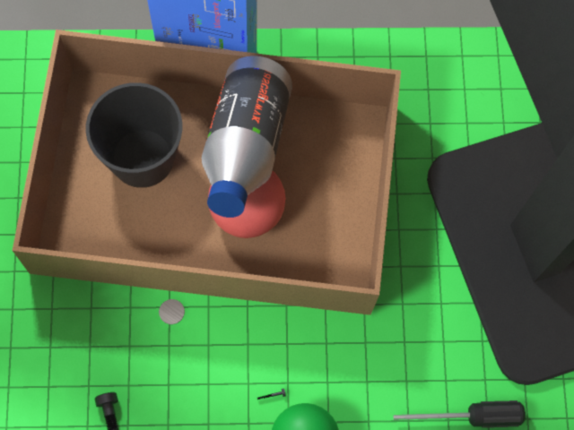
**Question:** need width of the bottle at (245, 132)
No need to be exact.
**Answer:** 0.06 m.

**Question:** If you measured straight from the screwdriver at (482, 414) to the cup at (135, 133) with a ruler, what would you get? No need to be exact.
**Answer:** 0.39 m.

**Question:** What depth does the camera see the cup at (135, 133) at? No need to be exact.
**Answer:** 1.06 m.

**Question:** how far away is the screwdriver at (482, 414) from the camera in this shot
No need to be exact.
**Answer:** 0.97 m.

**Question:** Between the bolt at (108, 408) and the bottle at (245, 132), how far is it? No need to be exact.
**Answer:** 0.26 m.

